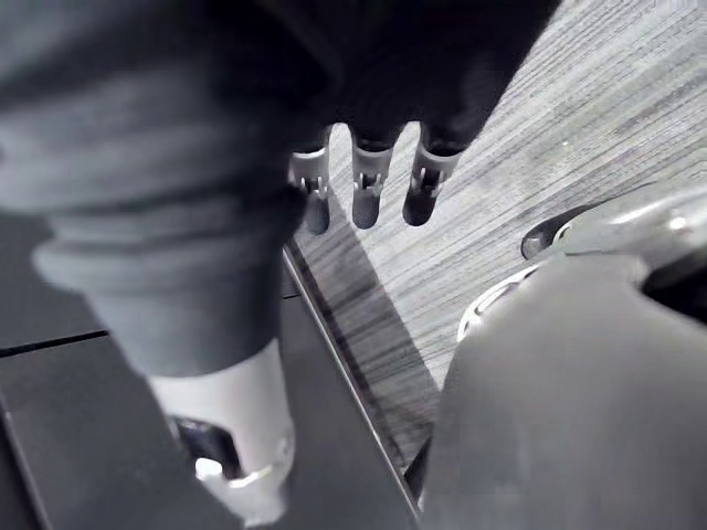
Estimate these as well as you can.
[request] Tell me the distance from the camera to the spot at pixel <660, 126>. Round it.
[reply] About 41 cm
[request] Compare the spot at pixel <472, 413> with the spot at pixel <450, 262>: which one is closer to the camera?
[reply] The spot at pixel <472, 413>
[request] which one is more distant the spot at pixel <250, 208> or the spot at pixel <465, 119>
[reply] The spot at pixel <465, 119>
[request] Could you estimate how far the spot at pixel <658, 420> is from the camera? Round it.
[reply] About 9 cm
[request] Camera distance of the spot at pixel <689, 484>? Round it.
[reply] About 8 cm
